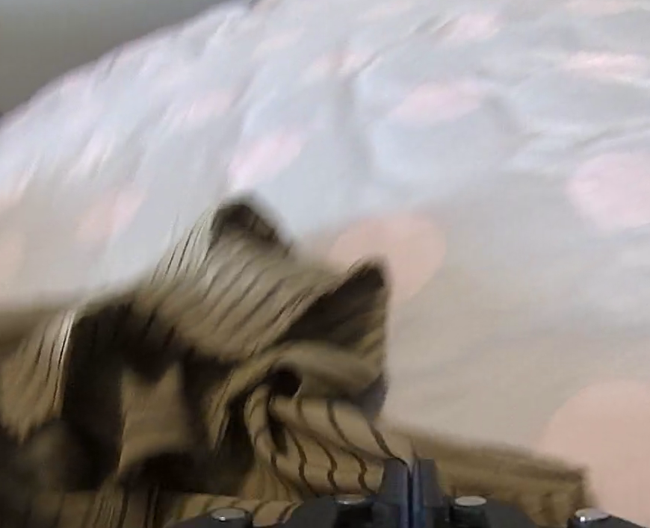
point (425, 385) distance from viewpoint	23.6 cm
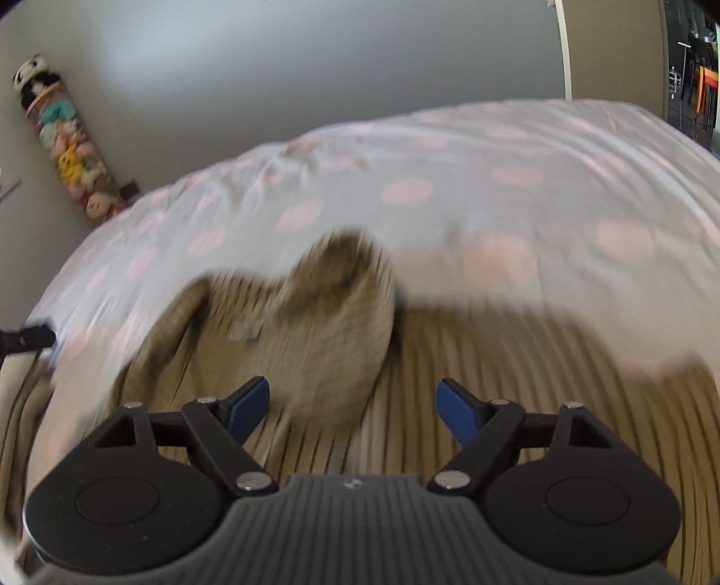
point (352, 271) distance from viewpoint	28.5 cm
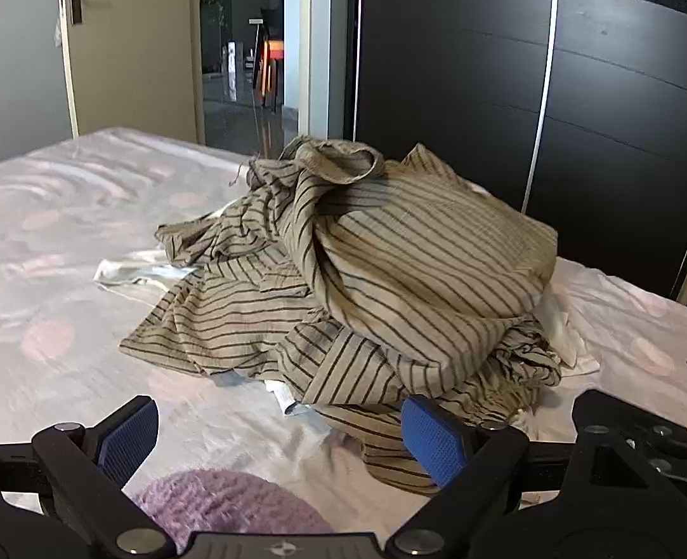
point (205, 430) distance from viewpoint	37.7 cm
